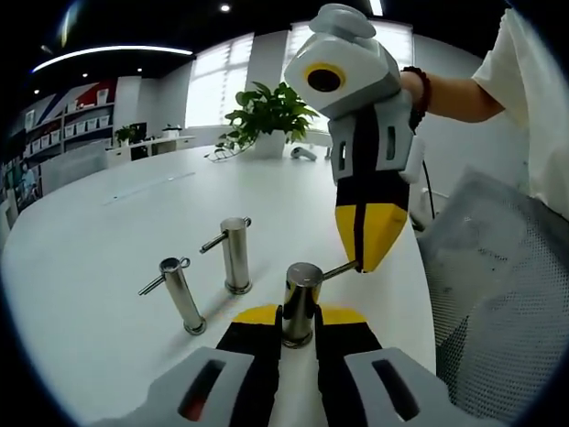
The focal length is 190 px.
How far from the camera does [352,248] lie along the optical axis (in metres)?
0.126

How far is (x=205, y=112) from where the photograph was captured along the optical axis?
314.5 cm

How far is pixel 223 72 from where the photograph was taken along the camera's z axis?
2711mm

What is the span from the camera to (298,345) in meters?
0.113

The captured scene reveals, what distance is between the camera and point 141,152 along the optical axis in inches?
109.06

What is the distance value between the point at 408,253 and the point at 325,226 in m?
0.131

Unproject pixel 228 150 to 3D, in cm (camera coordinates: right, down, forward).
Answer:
(-27.9, -31.1, 90.0)

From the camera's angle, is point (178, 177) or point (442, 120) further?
point (442, 120)

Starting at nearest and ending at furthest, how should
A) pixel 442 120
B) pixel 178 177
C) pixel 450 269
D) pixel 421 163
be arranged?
pixel 421 163 → pixel 450 269 → pixel 178 177 → pixel 442 120

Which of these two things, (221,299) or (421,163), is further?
(221,299)

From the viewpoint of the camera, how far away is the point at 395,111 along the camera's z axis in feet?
0.343

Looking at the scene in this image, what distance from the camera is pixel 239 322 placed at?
79 mm

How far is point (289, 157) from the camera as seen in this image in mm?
908

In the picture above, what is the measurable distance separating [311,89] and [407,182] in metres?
0.093

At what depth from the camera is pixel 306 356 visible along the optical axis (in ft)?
0.347

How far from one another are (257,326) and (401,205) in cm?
10.6

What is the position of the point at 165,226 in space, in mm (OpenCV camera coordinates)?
(-173, 18, 242)

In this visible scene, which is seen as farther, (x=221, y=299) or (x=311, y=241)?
(x=311, y=241)

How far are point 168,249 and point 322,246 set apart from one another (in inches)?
7.53

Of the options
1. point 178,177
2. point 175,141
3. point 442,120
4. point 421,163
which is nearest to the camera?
point 421,163

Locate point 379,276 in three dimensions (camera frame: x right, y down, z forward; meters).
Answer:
(0.105, 0.069, 0.188)

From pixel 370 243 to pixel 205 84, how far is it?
4.151m

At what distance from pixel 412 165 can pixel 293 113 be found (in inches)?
30.18
